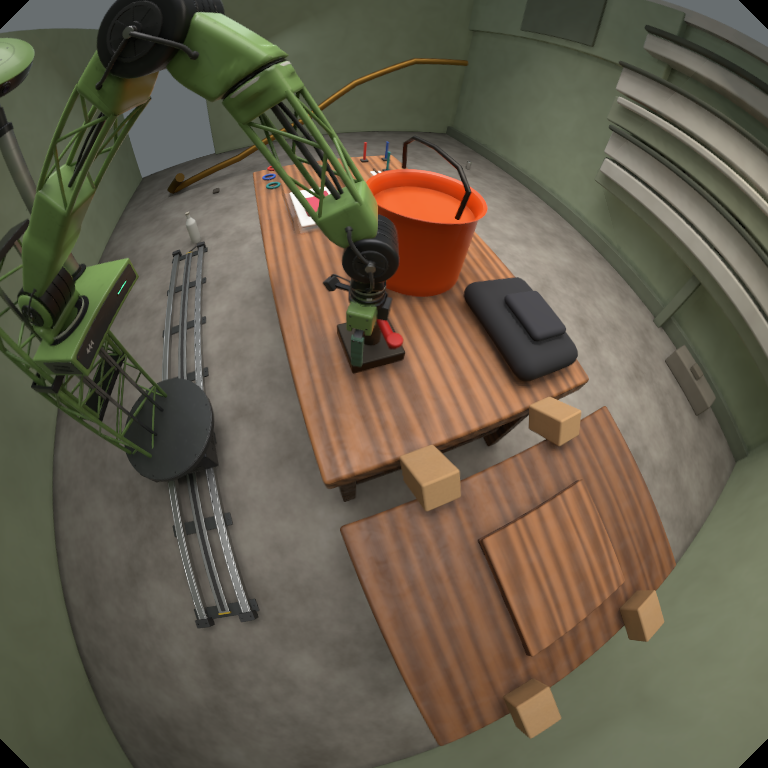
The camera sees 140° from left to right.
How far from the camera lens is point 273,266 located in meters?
1.023

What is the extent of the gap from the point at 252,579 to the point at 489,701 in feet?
3.516

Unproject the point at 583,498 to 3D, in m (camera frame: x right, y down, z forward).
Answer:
(0.521, 0.299, 0.671)

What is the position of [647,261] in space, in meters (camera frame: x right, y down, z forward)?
(2.714, -1.262, 2.268)

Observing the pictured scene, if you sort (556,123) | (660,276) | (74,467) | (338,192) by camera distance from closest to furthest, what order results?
(338,192) < (74,467) < (660,276) < (556,123)

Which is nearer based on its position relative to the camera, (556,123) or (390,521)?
(390,521)

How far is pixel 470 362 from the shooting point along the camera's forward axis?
0.886 m

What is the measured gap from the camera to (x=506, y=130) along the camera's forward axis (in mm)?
3244

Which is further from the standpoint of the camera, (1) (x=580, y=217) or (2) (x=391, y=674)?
(1) (x=580, y=217)

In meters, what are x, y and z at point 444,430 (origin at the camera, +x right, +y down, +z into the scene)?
(0.152, 0.117, 0.774)

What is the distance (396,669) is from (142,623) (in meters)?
1.227

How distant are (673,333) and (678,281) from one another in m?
0.523

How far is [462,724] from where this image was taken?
1.309 feet

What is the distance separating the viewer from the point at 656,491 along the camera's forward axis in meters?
1.436

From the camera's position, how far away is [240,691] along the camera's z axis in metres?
0.813

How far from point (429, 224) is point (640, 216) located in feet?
9.299

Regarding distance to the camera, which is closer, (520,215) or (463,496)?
(463,496)

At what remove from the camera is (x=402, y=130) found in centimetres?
406.8

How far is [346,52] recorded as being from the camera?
8.594 ft

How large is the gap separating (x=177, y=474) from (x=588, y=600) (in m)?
1.461

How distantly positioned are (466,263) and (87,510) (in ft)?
7.484

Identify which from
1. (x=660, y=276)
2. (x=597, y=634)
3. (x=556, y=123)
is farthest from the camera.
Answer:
(x=556, y=123)

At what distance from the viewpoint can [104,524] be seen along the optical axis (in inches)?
42.61
